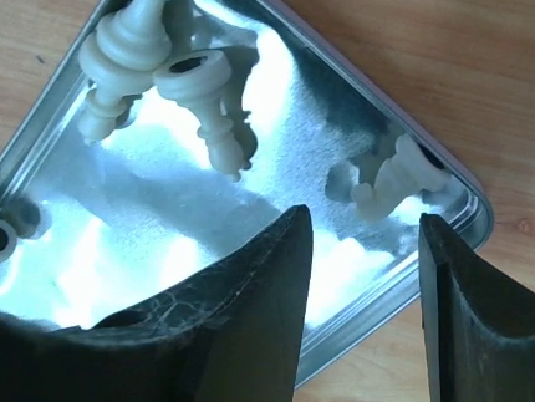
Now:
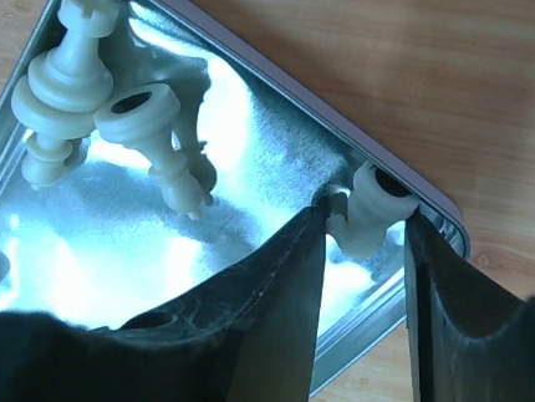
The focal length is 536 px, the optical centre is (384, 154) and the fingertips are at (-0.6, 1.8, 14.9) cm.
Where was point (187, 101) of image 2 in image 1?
[237, 69]
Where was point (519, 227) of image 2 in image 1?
out of view
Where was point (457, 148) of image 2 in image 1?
[505, 111]
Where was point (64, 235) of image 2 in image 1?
[107, 190]
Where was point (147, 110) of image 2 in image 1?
[202, 71]
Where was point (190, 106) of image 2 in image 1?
[240, 75]
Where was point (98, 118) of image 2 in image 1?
[157, 76]
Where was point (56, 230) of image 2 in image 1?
[101, 185]
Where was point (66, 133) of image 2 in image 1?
[125, 89]
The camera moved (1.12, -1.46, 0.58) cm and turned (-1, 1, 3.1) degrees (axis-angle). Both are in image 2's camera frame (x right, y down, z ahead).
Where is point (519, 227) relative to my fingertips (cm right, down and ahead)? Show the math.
In image 1: out of view, so can't triangulate
Depth ≈ 15.2 cm
Right of the camera = (x − centre x) × depth ÷ focal length = (519 − 384) × 15.2 ÷ 536 = 3.8 cm
Down from the camera = (y − centre y) × depth ÷ focal length = (227 − 154) × 15.2 ÷ 536 = 2.1 cm
From the fingertips = (right, down, depth) − fingertips = (3.8, 2.1, 15.2) − (-0.6, 1.8, 14.9) = (4.4, 0.3, 0.3) cm
Between the fingers? maybe
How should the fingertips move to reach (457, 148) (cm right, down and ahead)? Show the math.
In image 1: (505, 111)
Lens distortion: small
With the camera's turn undone = (505, 111) rotated by (1, -1, -3.1) degrees = (493, 96)
Parallax in y = 96 − 148 = -52 px
Pixels from centre = 96 − 154 = -58 px
Depth = (focal length × move down − pixels from centre × move ahead) ÷ parallax = (536 × (-1.46) − (-58) × 0.58) ÷ (-52) = (-782.56 − (-33.64)) ÷ (-52) = -748.92 ÷ (-52) = 14.4 cm
Right of the camera = (x − centre x) × depth ÷ focal length = (457 − 384) × 14.4 ÷ 536 = 2.0 cm
Down from the camera = (y − centre y) × depth ÷ focal length = (148 − 154) × 14.4 ÷ 536 = -0.2 cm
From the fingertips = (right, down, depth) − fingertips = (2.0, -0.2, 14.4) − (-0.6, 1.8, 14.9) = (2.6, -2.0, -0.5) cm
Between the fingers? maybe
